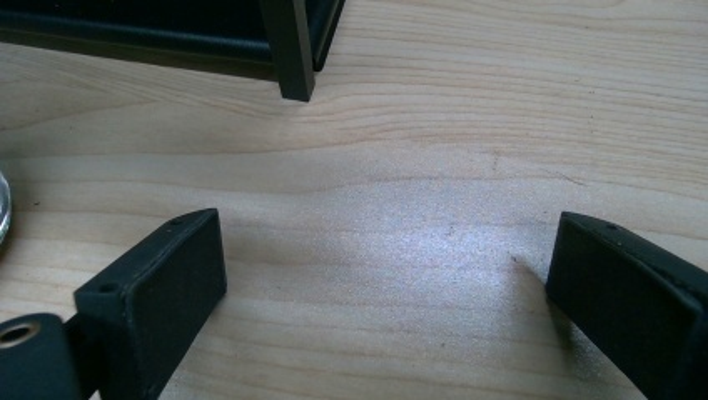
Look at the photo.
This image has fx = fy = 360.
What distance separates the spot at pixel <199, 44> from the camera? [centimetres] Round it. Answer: 15 centimetres
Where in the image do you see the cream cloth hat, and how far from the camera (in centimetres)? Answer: can't see any cream cloth hat
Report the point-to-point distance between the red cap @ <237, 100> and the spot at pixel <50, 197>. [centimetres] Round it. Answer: no red cap in this image
